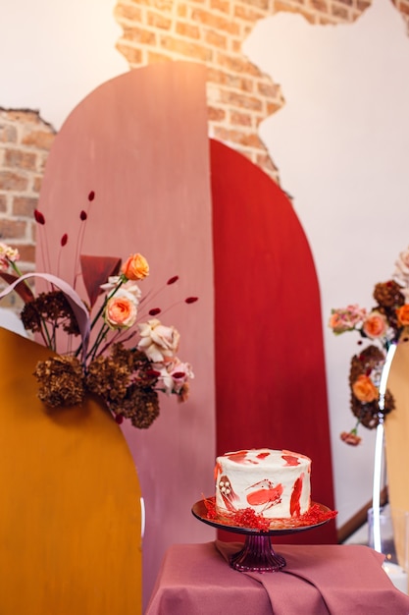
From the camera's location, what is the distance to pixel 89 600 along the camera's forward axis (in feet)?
4.99

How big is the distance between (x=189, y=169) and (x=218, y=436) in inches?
35.8

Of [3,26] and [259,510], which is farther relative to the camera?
[3,26]

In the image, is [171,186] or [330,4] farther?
[330,4]

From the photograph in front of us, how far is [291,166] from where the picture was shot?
253 centimetres

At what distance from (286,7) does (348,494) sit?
1962 millimetres

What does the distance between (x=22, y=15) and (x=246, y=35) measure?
884mm

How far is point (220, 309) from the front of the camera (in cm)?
221

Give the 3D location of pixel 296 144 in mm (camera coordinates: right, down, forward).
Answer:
(370, -651, 2545)

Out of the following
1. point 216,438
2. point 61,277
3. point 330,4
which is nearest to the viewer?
point 61,277

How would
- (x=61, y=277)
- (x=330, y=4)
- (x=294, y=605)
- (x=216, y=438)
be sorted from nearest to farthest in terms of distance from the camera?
(x=294, y=605)
(x=61, y=277)
(x=216, y=438)
(x=330, y=4)

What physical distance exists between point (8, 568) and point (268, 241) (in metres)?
1.42

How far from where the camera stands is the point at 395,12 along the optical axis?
2.80 metres

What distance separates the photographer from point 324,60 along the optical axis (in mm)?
2625

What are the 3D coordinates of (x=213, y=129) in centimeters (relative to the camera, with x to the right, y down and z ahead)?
(3, -67, 238)

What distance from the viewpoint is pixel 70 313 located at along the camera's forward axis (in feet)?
5.15

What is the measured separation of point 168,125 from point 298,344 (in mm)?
916

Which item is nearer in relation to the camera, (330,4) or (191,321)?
(191,321)

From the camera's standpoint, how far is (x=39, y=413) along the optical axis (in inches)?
59.7

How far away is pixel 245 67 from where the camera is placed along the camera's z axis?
8.15ft

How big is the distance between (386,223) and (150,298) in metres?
1.18

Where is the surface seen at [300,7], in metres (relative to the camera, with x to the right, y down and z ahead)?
(0.40, -1.24, 2.62)

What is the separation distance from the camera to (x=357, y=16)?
2.73 meters
